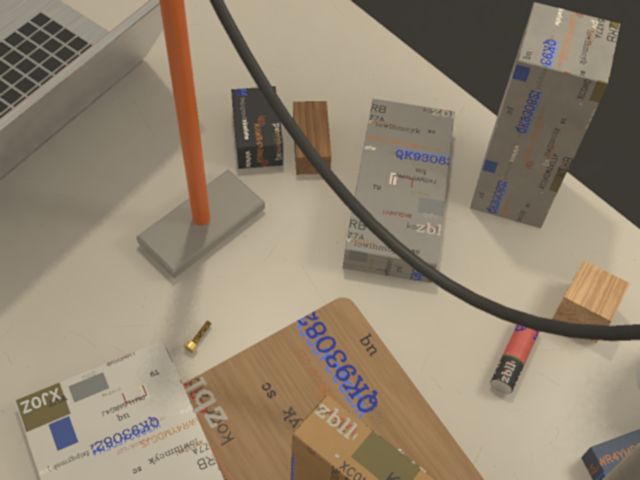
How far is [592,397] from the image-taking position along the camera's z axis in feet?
2.57

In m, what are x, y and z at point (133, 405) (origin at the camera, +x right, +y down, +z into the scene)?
(-0.156, 0.139, 0.748)

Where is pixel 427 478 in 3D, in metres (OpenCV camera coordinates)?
(0.069, 0.152, 0.569)

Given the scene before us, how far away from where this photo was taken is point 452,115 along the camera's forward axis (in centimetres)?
90.0

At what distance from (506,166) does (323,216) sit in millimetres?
182

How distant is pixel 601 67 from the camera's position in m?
0.70

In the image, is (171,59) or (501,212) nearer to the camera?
(171,59)

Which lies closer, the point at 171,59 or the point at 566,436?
the point at 171,59

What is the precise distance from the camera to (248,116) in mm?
889

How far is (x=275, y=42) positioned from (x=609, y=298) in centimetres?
45.7

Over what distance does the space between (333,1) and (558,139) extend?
0.38 metres

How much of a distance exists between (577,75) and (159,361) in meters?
0.42

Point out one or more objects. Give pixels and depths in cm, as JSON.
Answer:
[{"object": "block", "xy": [591, 297], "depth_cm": 78.4}]

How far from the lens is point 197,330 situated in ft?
2.63

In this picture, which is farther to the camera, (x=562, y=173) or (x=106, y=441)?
(x=562, y=173)

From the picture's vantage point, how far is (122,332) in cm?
79.8

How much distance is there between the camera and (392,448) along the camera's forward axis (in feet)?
1.90

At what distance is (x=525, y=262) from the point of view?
33.58 inches
